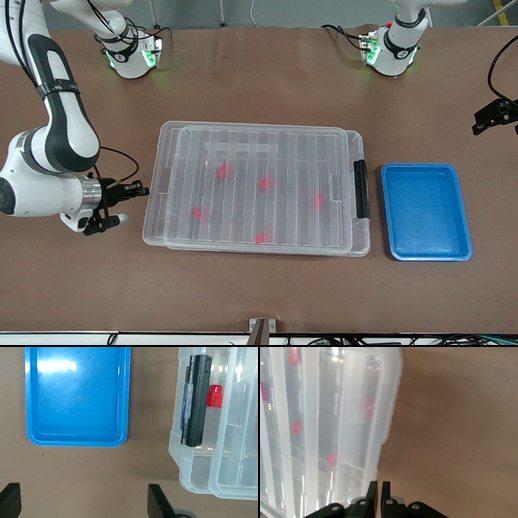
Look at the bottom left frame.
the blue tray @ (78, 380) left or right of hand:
Left.
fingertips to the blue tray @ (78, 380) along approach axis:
0.422 m.
